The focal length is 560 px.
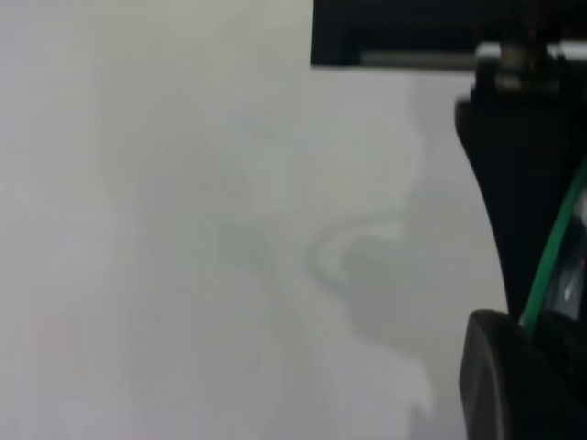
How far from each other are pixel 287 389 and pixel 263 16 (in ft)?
0.942

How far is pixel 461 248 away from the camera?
1.143 feet

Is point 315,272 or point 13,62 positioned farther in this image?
point 13,62

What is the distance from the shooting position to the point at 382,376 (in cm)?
32.9

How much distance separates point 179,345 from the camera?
0.363 metres

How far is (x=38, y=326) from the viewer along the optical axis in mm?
390

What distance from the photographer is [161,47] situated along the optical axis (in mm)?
457

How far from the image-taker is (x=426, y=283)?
344 mm

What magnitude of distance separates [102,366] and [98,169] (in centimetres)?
14.9

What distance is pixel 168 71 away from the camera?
448mm

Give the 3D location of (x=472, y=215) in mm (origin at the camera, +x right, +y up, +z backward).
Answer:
(109, 7, -355)

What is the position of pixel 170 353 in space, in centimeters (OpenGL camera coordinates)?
(-8.3, -8.1, -36.2)

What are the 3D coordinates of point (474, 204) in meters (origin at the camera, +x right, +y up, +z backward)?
(0.111, 0.014, -0.357)

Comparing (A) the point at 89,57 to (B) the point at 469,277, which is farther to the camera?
(A) the point at 89,57

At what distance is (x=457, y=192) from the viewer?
362 millimetres

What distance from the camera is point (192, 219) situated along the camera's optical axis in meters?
0.394

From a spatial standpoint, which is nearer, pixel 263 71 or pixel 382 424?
pixel 382 424

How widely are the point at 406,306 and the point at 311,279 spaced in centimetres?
6.2

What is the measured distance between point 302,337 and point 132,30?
297 mm

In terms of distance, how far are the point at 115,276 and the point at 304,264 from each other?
13.4cm

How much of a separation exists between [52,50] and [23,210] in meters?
0.147
